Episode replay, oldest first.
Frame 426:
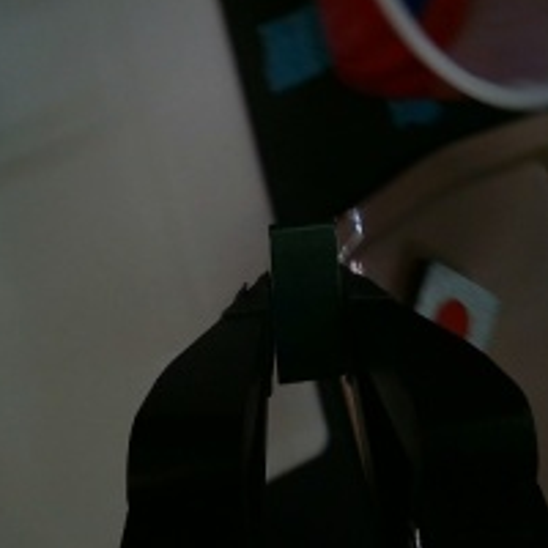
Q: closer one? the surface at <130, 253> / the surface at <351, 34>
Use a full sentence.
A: Comparing how far the surface at <130, 253> and the surface at <351, 34> are from the camera, the nearer is the surface at <351, 34>.
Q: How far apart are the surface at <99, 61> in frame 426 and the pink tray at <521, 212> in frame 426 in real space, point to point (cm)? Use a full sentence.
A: The 3D distance between the surface at <99, 61> in frame 426 and the pink tray at <521, 212> in frame 426 comes to 21.7 centimetres.
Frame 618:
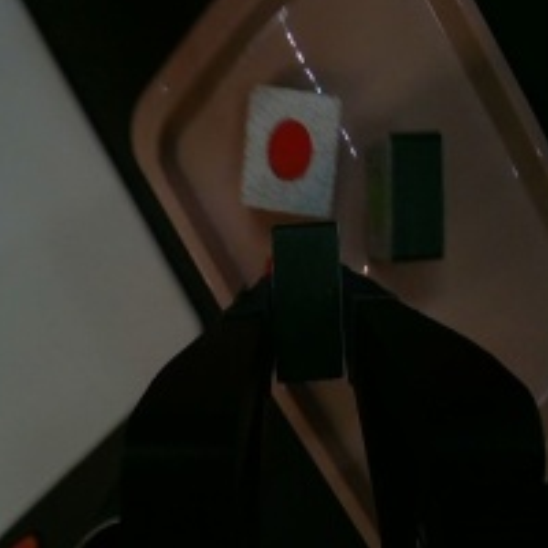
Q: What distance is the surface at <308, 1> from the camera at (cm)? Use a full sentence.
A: The distance between the lens and the surface at <308, 1> is 18.6 centimetres.
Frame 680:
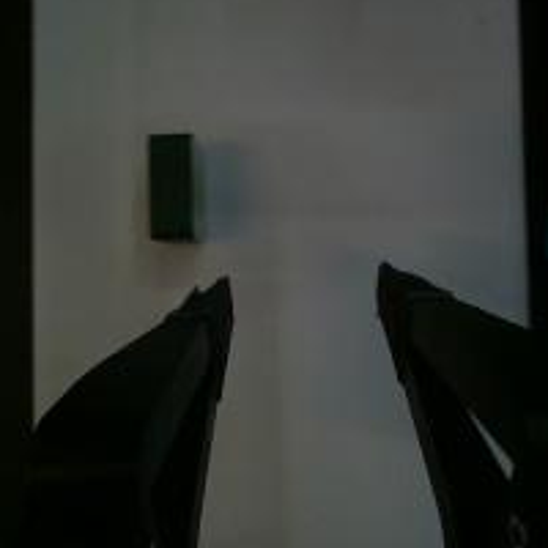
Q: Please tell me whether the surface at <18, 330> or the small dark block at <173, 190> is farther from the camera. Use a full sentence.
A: Of the surface at <18, 330> and the small dark block at <173, 190>, the more distant from the viewpoint is the surface at <18, 330>.
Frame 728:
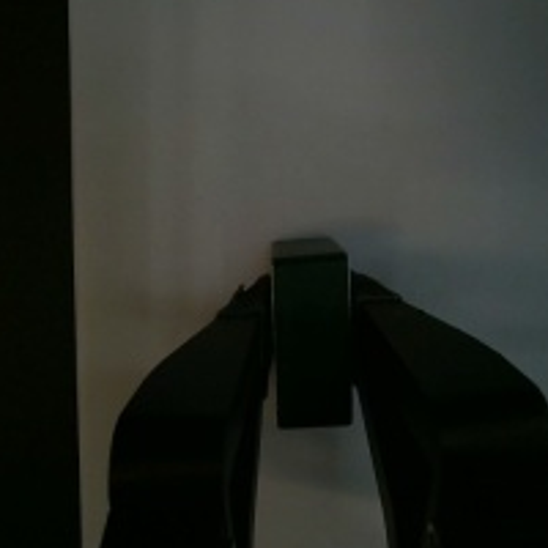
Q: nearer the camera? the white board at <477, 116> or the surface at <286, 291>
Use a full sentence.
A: Between the white board at <477, 116> and the surface at <286, 291>, the one more in the foreground is the surface at <286, 291>.
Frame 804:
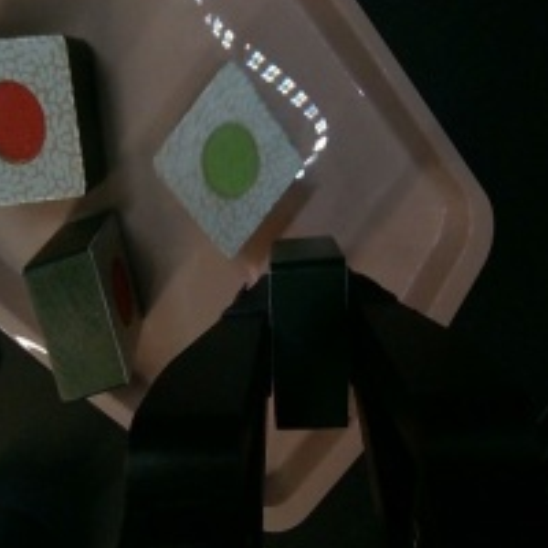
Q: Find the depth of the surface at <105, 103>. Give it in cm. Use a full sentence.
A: Seen from the camera, the surface at <105, 103> lies at a depth of 15.3 centimetres.
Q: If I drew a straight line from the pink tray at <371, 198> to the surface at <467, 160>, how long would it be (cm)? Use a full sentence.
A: The vector from the pink tray at <371, 198> to the surface at <467, 160> has a length of 4.6 centimetres.
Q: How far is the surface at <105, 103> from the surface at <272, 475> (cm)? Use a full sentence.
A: distance from the surface at <105, 103> to the surface at <272, 475> is roughly 13.9 centimetres
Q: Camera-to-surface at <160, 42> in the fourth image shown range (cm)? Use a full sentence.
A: From the lens, the surface at <160, 42> in the fourth image shown is about 14.6 centimetres away.
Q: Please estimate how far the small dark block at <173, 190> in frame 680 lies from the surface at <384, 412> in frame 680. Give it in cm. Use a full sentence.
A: The surface at <384, 412> in frame 680 lies at a distance from the small dark block at <173, 190> in frame 680 of about 14.4 centimetres.
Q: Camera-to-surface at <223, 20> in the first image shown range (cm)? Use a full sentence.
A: Along the camera's viewing axis, the surface at <223, 20> in the first image shown is 19.4 centimetres out.
